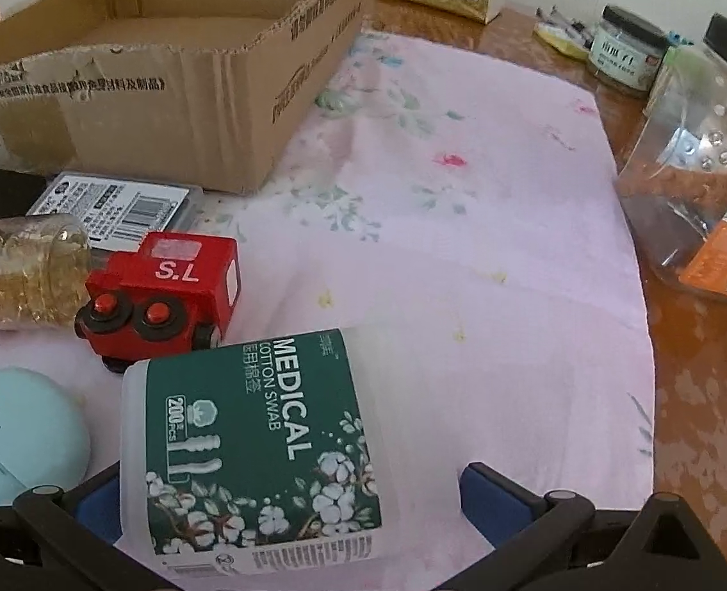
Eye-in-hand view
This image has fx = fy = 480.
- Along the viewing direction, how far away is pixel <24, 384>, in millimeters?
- 131 millimeters
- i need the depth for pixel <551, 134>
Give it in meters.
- 0.305 meters
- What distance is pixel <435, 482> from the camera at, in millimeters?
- 149 millimeters
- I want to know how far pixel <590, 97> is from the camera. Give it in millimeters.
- 367 millimeters
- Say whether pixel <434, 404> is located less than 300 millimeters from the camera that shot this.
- Yep
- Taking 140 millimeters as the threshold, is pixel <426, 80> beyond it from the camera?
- Yep
